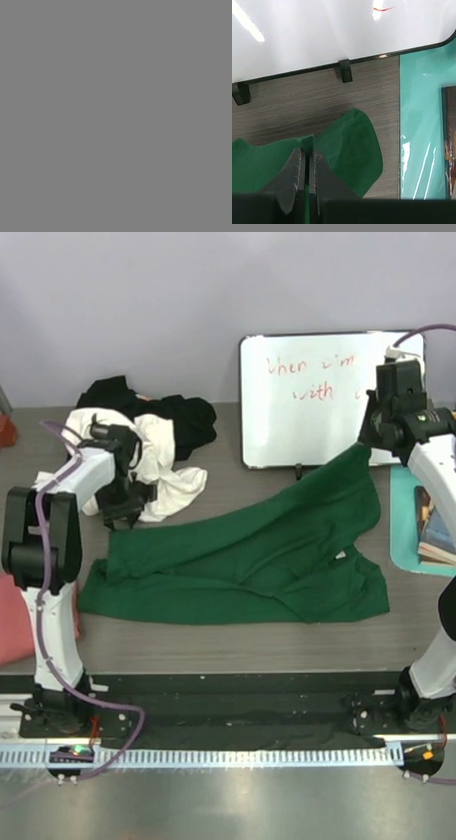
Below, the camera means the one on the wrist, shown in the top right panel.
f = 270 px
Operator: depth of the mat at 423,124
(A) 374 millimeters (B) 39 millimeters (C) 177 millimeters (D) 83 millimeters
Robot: A
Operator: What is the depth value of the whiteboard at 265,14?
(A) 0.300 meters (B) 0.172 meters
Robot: A
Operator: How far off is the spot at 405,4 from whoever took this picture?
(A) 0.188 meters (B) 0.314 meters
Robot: B
